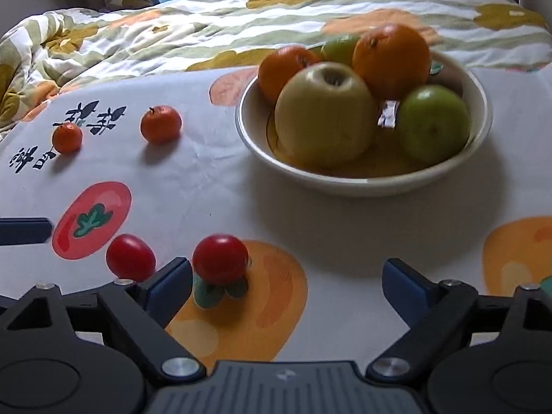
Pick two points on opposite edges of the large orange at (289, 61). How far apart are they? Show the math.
True span: about 5.2 cm
Endpoints: (260, 89), (305, 47)
Apparent span = sqrt((305 - 260)^2 + (89 - 47)^2) = 62 px
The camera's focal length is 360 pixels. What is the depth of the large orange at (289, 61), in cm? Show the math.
Distance = focal length * true span / apparent span = 360 * 5.2 / 62 = 30.2 cm
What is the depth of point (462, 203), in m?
0.221
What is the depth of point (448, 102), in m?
0.211
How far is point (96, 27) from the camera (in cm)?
120.8
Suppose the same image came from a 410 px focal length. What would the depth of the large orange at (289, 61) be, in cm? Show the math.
Distance = focal length * true span / apparent span = 410 * 5.2 / 62 = 34.4 cm
